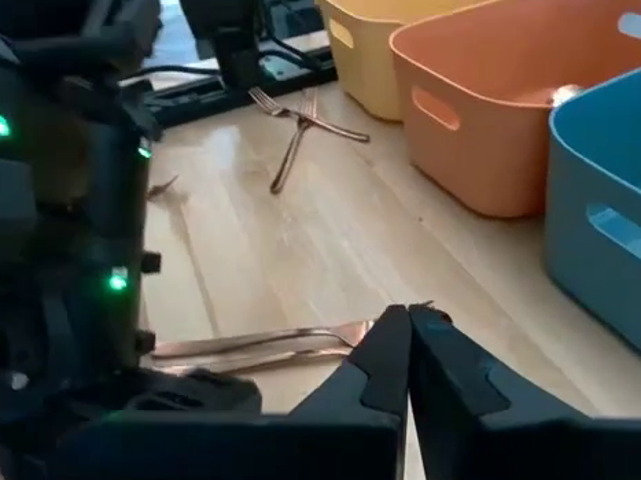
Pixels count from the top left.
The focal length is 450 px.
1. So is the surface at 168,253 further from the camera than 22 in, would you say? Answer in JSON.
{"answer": false}
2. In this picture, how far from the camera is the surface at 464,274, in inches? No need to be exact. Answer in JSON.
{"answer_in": 13}
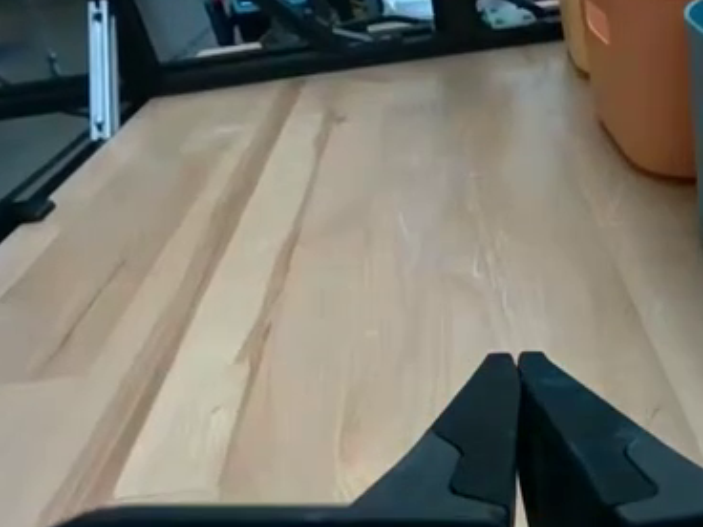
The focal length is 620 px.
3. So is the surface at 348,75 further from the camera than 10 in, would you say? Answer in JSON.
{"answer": true}
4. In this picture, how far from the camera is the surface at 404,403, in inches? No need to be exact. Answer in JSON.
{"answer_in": 11}
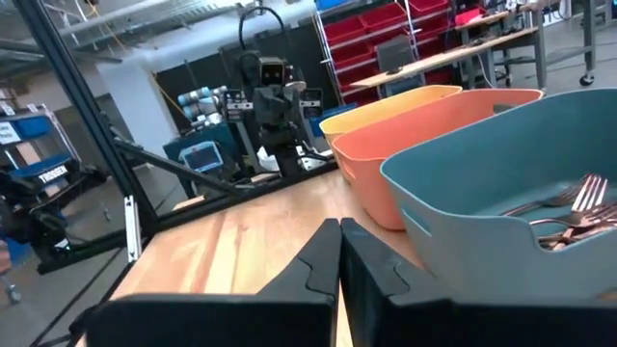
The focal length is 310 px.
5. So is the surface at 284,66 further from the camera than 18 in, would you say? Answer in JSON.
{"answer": true}
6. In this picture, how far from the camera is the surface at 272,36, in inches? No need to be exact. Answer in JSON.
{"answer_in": 158}
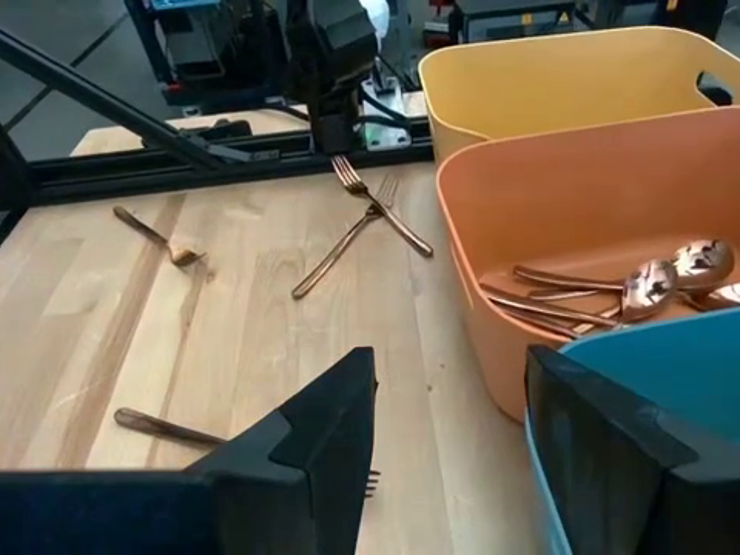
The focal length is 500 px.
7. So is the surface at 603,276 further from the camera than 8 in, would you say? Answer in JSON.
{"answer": true}
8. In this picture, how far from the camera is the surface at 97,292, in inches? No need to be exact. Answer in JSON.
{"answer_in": 18}
